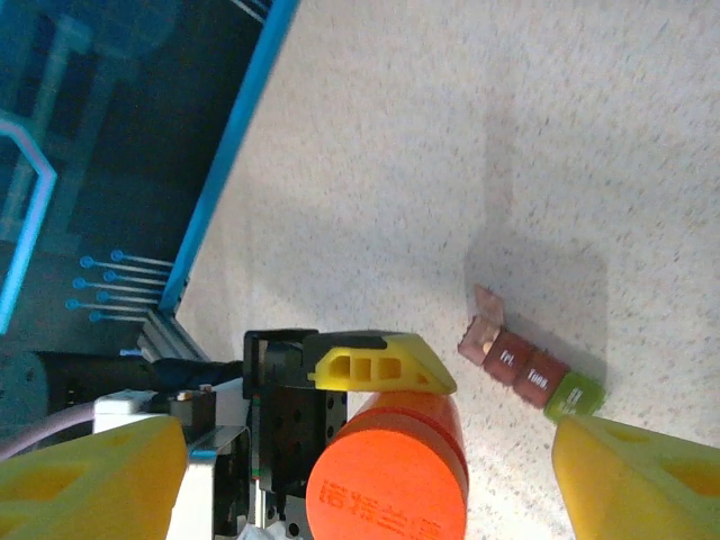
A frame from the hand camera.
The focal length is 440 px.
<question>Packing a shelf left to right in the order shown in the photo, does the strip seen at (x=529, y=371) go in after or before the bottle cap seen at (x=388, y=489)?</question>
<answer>after</answer>
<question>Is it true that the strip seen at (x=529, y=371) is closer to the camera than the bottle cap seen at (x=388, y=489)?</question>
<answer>no</answer>
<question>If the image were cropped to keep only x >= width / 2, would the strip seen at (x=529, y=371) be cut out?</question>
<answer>no</answer>
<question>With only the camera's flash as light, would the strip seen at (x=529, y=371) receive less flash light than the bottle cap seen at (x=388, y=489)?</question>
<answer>yes</answer>
